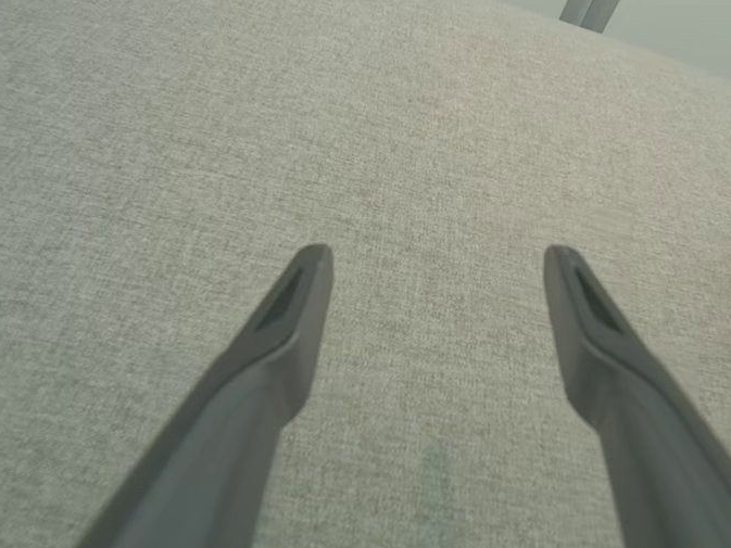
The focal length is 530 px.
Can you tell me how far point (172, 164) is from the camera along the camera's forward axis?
180mm

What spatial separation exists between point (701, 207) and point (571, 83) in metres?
0.100

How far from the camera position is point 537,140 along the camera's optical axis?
230 mm

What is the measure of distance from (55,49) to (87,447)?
0.156m

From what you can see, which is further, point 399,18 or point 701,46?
point 701,46

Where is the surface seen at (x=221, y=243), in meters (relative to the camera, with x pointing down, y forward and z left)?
(-0.009, 0.165, 0.043)

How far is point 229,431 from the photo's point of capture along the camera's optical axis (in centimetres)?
7.5

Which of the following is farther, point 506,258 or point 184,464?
point 506,258

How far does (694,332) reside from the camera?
177 millimetres

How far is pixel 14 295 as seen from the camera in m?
0.144

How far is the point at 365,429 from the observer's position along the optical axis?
14.0 centimetres

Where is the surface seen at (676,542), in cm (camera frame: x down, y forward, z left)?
(3.1, 6.0, -3.6)

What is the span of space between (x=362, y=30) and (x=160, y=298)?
179 mm

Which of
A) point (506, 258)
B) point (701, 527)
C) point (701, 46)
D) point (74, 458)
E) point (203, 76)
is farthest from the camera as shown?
point (701, 46)

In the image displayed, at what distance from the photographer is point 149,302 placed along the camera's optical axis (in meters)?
0.150

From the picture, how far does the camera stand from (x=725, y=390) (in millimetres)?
165

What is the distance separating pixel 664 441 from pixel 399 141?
6.40 inches

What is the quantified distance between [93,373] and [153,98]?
0.355 ft

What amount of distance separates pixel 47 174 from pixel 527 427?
6.31 inches

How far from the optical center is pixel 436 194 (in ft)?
0.637

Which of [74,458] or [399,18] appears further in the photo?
[399,18]

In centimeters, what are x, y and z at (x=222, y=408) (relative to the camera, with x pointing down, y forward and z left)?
(1.8, 7.6, 1.9)

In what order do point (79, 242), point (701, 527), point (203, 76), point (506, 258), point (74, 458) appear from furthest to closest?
point (203, 76) > point (506, 258) > point (79, 242) > point (74, 458) > point (701, 527)
